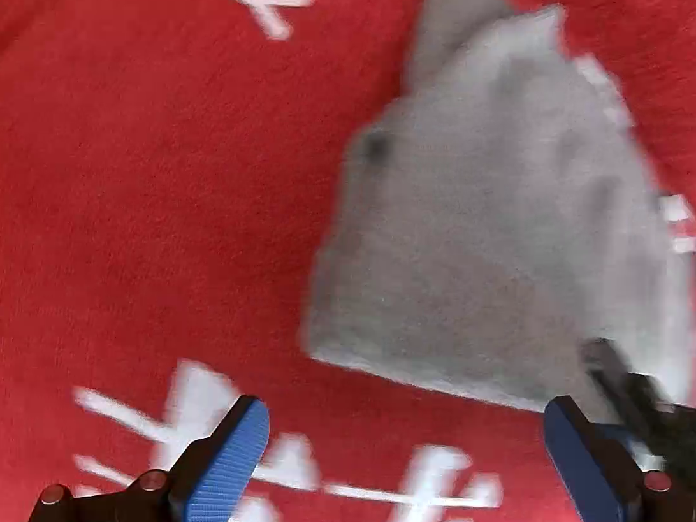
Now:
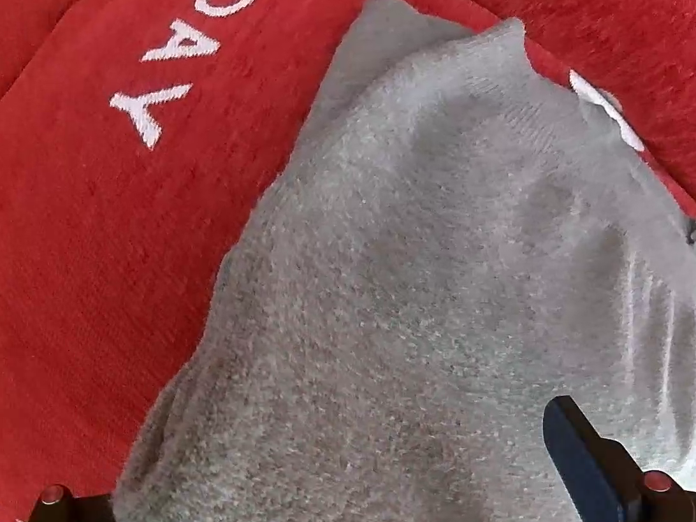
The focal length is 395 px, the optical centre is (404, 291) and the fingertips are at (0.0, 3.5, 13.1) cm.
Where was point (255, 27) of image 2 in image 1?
out of view
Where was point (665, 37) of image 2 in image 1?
[670, 42]
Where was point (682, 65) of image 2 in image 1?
[678, 66]
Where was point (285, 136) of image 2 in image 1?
[394, 59]
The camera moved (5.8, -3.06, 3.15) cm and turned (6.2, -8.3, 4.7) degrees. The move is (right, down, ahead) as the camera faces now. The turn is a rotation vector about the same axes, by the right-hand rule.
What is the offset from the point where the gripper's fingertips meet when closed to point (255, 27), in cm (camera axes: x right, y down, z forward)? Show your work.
Same point in image 1: out of view, so can't triangulate
Estimated depth: about 14.6 cm
Right of the camera: about -7.1 cm
Down from the camera: about -12.4 cm
From the fingertips = (right, down, depth) - fingertips = (-7.1, -12.4, 14.6) - (0.0, 3.5, 13.1) = (-7.1, -15.9, 1.5) cm
Between the fingers? no
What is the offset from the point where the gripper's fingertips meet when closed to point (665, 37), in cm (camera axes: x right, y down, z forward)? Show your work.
Same point in image 1: (670, 42)
Lens distortion: too large to triangulate
Estimated depth: about 16.4 cm
Right of the camera: about 16.0 cm
Down from the camera: about -15.6 cm
From the fingertips = (right, down, depth) - fingertips = (16.0, -15.6, 16.4) - (0.0, 3.5, 13.1) = (16.0, -19.1, 3.3) cm
Between the fingers? no
